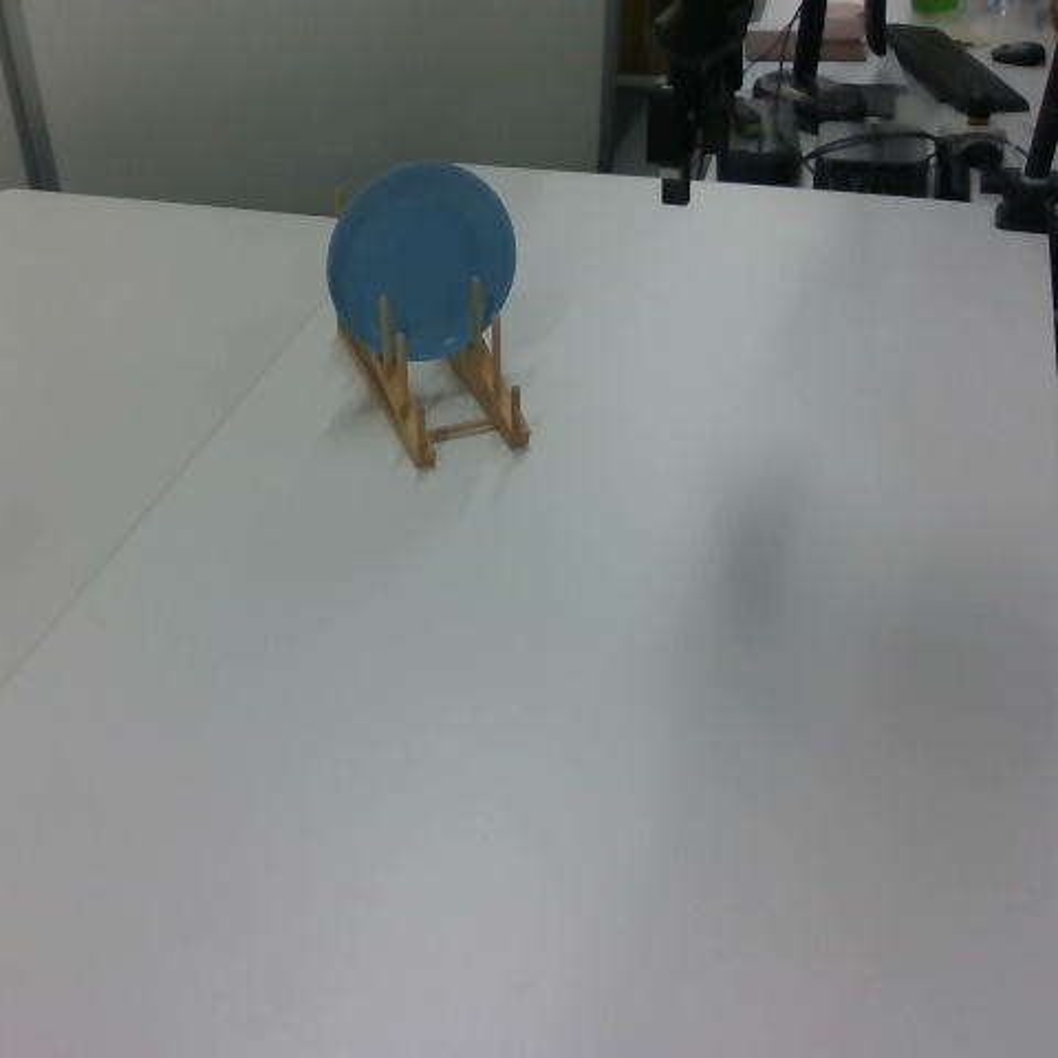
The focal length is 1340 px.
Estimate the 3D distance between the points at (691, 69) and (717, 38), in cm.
2.8
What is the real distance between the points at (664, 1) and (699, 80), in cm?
6.8
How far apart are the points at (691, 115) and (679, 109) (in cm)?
5.2
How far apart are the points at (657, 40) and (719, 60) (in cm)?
6.8
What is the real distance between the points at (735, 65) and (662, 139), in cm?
11.2
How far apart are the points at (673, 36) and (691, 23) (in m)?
0.017
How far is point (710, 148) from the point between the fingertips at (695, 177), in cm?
4.5
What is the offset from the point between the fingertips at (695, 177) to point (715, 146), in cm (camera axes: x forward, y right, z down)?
2.2, 2.2, -3.2
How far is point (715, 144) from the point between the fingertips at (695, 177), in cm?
4.5
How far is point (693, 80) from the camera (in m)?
1.020
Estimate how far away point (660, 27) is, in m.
1.011
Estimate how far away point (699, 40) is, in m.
1.001
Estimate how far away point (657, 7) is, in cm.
100.4
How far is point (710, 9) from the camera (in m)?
0.986
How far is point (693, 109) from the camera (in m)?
1.042
